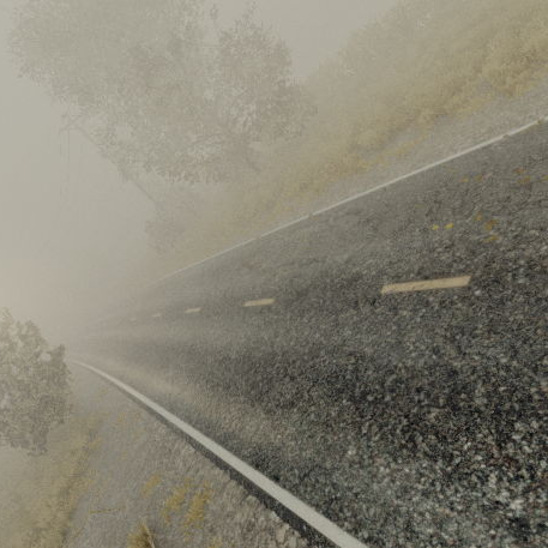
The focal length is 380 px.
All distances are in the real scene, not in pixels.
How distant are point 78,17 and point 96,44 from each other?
1.21 m

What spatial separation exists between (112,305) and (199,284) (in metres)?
25.3

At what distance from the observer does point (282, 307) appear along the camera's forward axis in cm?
901

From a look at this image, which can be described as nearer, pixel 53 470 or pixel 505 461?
pixel 505 461

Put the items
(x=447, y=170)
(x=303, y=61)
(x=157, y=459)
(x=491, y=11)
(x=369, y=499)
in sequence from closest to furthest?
(x=369, y=499) → (x=447, y=170) → (x=157, y=459) → (x=491, y=11) → (x=303, y=61)

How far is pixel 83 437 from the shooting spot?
12892 mm

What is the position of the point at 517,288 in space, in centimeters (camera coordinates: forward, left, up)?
(483, -287, -19)

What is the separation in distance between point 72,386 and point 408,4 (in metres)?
28.1

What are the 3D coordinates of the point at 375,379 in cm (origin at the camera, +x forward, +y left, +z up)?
(542, -140, -149)

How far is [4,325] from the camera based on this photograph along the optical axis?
15387 millimetres

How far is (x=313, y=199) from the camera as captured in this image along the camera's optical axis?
536 inches

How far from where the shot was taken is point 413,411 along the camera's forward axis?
15.3 feet

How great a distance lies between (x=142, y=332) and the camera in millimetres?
18398

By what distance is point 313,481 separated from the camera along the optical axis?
5022 millimetres

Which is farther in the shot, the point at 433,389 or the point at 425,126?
the point at 425,126

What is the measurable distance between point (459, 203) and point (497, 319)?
2.85 metres

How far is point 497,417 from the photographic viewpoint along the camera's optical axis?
12.9 ft

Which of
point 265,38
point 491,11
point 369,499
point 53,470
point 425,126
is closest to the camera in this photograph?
point 369,499

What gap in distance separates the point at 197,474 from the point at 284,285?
4.76m

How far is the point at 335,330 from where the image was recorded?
6890 mm

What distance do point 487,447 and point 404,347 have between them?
1780 millimetres

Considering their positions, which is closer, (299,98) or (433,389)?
(433,389)

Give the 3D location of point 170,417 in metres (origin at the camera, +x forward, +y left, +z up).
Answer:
(9.62, 2.72, -3.78)
